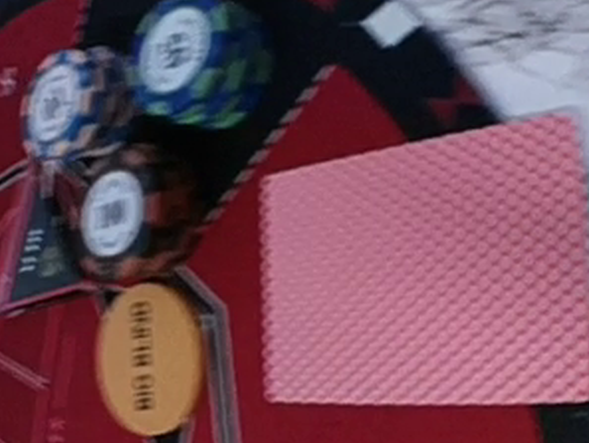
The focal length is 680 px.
How far is pixel (312, 185) from where the picture was taken in centimeters? Round it.
~18 centimetres
Can you tell how far pixel (294, 225) is from the camera in centimeters? Round it.
~19 centimetres
What's the distance between pixel (312, 412) and pixel (294, 225) in centimeters? Round it.
~5 centimetres
